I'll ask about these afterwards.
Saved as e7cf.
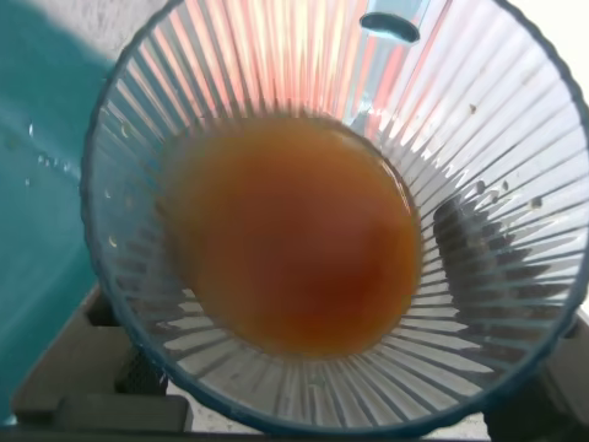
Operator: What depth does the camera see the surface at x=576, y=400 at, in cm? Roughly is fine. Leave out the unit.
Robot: 7
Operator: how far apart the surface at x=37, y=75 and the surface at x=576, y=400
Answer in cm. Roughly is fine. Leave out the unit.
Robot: 29
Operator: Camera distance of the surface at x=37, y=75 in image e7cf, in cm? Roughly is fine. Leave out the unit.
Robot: 24
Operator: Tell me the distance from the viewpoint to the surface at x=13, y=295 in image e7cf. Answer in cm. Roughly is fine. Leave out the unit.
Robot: 22
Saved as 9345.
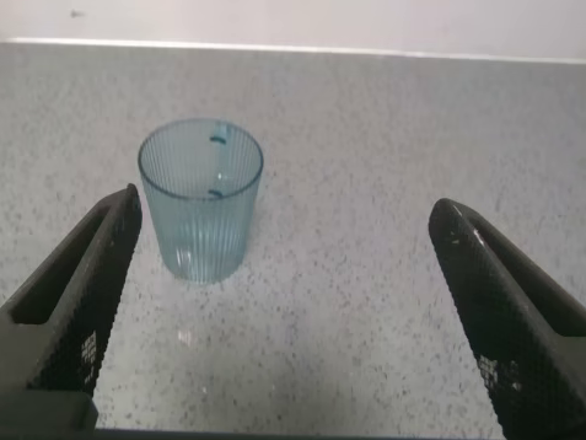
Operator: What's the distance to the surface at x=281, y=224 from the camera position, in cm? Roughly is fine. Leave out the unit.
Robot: 38
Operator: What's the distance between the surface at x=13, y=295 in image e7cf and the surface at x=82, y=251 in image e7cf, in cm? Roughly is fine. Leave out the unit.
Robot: 4
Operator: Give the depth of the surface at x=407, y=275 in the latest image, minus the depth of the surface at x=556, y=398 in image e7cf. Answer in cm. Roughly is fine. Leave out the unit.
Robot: 29
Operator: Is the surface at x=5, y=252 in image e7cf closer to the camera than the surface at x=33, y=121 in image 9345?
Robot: yes
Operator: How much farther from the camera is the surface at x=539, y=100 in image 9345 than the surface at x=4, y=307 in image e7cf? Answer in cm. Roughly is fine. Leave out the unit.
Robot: 41
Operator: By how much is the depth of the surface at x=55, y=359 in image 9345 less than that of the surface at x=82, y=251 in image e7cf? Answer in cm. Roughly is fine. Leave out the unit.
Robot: 17
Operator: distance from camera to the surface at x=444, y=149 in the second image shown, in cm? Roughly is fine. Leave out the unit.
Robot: 50
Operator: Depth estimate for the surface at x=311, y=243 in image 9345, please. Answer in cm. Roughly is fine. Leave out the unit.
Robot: 37
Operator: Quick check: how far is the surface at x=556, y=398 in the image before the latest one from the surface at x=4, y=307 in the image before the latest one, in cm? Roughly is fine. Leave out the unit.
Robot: 26
